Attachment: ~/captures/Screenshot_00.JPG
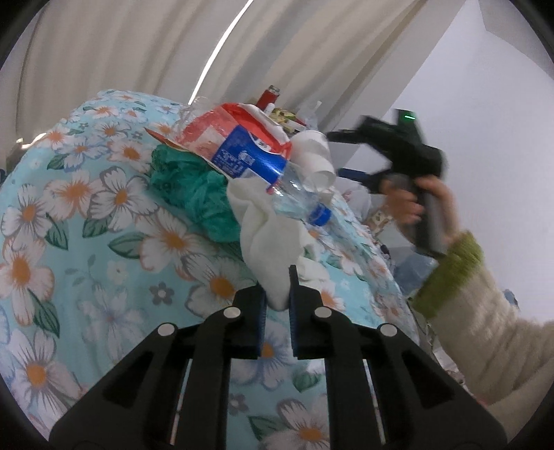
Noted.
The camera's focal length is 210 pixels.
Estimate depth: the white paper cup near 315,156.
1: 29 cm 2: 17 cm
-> 1: 29 cm
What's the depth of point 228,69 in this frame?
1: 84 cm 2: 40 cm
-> 1: 84 cm
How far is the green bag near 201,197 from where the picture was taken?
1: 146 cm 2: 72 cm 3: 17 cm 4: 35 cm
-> 3: 17 cm
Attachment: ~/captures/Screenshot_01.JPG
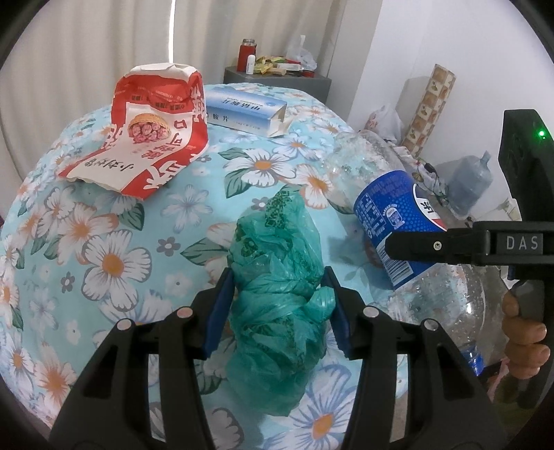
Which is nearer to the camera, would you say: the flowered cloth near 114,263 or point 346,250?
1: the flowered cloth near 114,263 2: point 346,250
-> 1: the flowered cloth near 114,263
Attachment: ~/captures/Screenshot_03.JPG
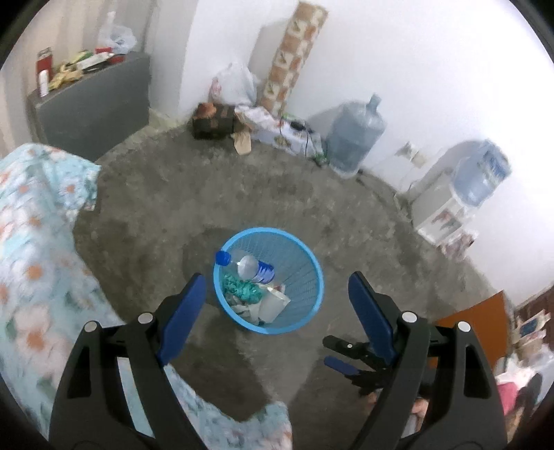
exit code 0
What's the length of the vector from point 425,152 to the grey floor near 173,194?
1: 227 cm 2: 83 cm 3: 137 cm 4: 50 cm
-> 3: 137 cm
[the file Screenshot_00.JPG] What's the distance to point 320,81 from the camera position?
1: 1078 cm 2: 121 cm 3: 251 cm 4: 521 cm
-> 2: 121 cm
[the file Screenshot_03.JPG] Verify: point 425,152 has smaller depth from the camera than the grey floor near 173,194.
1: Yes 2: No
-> 2: No
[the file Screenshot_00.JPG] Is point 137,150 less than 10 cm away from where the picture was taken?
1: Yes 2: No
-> 2: No
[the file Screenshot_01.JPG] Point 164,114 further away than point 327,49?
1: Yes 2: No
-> 2: No
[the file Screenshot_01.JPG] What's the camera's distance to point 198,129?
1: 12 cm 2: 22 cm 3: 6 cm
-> 2: 22 cm
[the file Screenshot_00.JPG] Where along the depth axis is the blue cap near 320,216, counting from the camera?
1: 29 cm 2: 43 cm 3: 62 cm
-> 1: 29 cm
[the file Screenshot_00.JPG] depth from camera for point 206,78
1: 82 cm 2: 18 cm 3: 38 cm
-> 1: 82 cm
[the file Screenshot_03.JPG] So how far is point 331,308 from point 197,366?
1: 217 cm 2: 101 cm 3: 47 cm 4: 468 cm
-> 3: 47 cm
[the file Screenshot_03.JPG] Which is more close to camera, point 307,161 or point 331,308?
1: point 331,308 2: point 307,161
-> 1: point 331,308
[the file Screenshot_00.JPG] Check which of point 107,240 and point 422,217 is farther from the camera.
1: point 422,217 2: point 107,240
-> 1: point 422,217
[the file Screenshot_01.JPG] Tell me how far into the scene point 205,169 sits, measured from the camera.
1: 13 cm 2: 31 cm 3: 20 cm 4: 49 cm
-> 3: 20 cm
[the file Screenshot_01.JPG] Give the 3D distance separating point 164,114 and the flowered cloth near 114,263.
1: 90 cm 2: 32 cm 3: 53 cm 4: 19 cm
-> 4: 19 cm
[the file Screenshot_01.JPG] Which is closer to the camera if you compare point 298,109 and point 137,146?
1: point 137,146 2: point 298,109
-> 1: point 137,146
